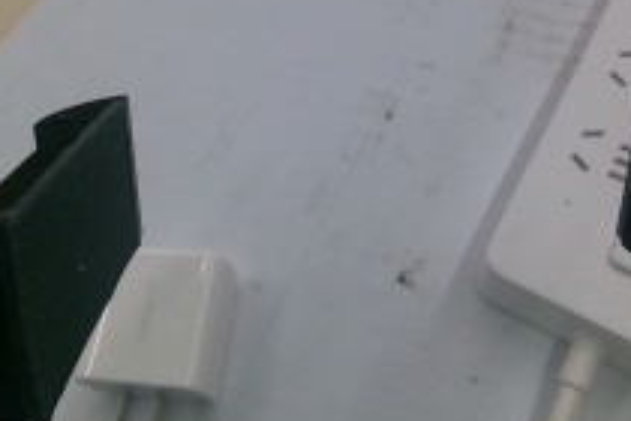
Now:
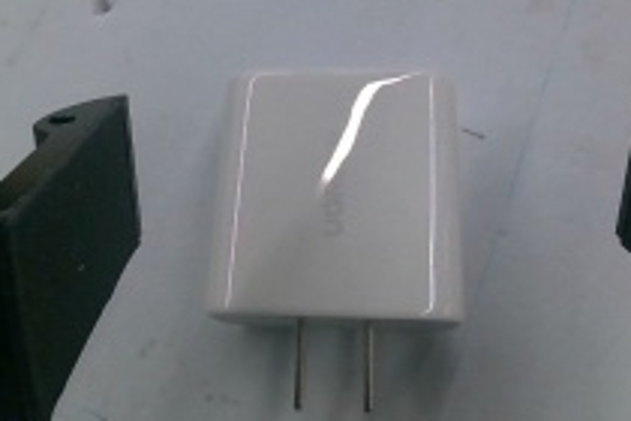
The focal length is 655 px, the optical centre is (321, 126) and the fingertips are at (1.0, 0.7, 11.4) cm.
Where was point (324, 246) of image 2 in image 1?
[135, 345]
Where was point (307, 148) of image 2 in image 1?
[139, 290]
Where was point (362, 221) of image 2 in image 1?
[157, 334]
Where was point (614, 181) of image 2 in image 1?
[332, 320]
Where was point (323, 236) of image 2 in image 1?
[135, 340]
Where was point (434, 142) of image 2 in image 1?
[204, 293]
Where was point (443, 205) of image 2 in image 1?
[202, 328]
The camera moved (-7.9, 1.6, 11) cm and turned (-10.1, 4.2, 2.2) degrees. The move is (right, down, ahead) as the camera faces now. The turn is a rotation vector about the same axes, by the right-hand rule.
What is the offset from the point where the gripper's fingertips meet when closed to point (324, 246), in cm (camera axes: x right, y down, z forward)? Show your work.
Same point in image 1: (135, 345)
Lens distortion: small
Without the rotation = (135, 345) rotated by (10.1, -4.2, -2.2) degrees = (97, 234)
Disparity in x = 97 - 324 = -227 px
Pixels from centre = 97 - 321 = -224 px
Depth = (focal length * move right - pixels from centre * move ahead) / disparity = (655 * (-7.9) - (-224) * 11) / (-227) = (-5174.5 - (-2464)) / (-227) = -2710.5 / (-227) = 11.9 cm
Right of the camera = (x - centre x) * depth / focal length = (324 - 321) * 11.9 / 655 = 0.1 cm
Down from the camera = (y - centre y) * depth / focal length = (246 - 126) * 11.9 / 655 = 2.2 cm
Offset = (right, down, depth) - fingertips = (0.1, 2.2, 11.9) - (1.0, 0.7, 11.4) = (-0.9, 1.5, 0.5) cm
Between the fingers? maybe
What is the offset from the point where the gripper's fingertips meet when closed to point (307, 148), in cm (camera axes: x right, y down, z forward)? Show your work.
Same point in image 1: (139, 290)
Lens distortion: small
Without the rotation = (139, 290) rotated by (10.1, -4.2, -2.2) degrees = (96, 181)
Disparity in x = 96 - 307 = -211 px
Pixels from centre = 96 - 321 = -225 px
Depth = (focal length * move right - pixels from centre * move ahead) / disparity = (655 * (-7.9) - (-225) * 11) / (-211) = (-5174.5 - (-2475)) / (-211) = -2699.5 / (-211) = 12.8 cm
Right of the camera = (x - centre x) * depth / focal length = (307 - 321) * 12.8 / 655 = -0.3 cm
Down from the camera = (y - centre y) * depth / focal length = (148 - 126) * 12.8 / 655 = 0.4 cm
Offset = (right, down, depth) - fingertips = (-0.3, 0.4, 12.8) - (1.0, 0.7, 11.4) = (-1.3, -0.3, 1.4) cm
Between the fingers? maybe
